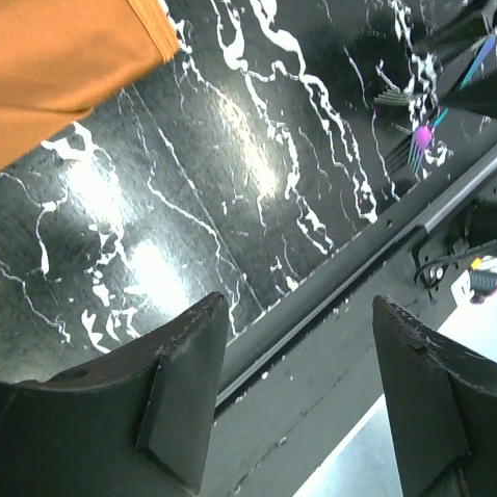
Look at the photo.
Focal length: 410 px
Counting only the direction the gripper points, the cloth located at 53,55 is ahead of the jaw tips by 0.132 meters.
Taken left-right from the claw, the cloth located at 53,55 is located 0.133 meters to the left.
